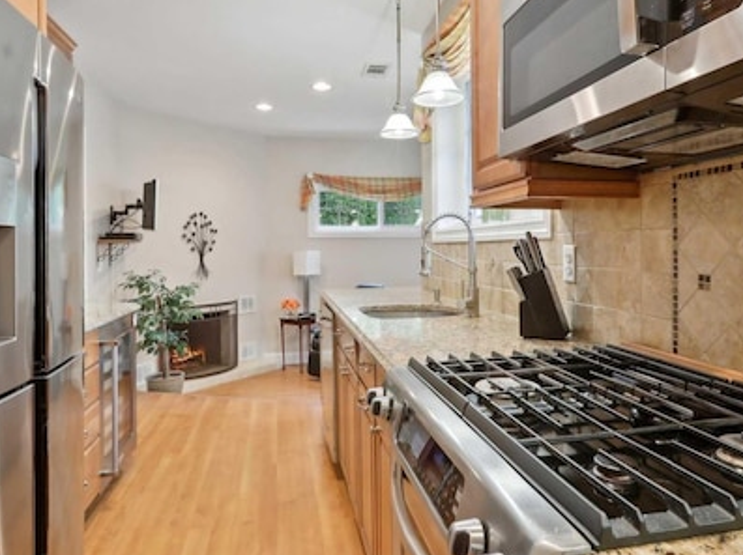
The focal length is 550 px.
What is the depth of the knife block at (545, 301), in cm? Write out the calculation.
Edges: (543, 269), (543, 340)
Physical size ≈ 21.8 cm
Apparent size = 340 − 269 = 71 px
Depth = focal length × physical size ÷ apparent size = 550 × 21.8 ÷ 71 = 168.9 cm
